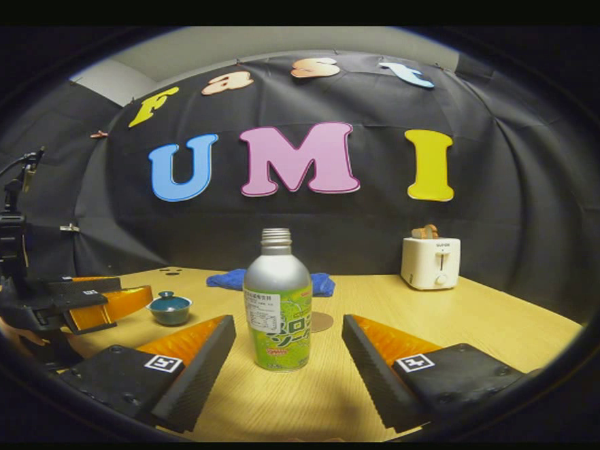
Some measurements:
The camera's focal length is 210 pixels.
If a caption for this image read 'the lid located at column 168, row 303 is on the right, the bottle located at column 277, row 283 is on the left', would the caption contain an error?
Yes.

If a line-scan sensor read this frame column by column starting from the left edge, which would it capture first, the bottle located at column 277, row 283 or the lid?
The lid.

